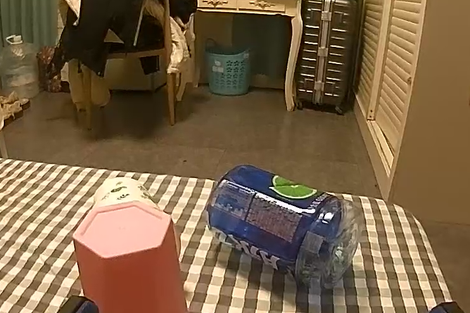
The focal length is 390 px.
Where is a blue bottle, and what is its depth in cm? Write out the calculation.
Location: (301, 230)
Edges: (267, 263), (298, 183)
Size in the image = sqrt((298 - 267)**2 + (263 - 183)**2) = 86 px
Actual size ~ 6.3 cm
Depth = focal length * actual size / size in the image = 390 * 6.3 / 86 = 28.6 cm
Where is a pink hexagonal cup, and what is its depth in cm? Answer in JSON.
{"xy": [125, 244], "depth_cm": 17.5}
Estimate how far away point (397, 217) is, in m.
0.390
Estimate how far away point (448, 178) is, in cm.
124.2
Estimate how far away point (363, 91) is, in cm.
220.3
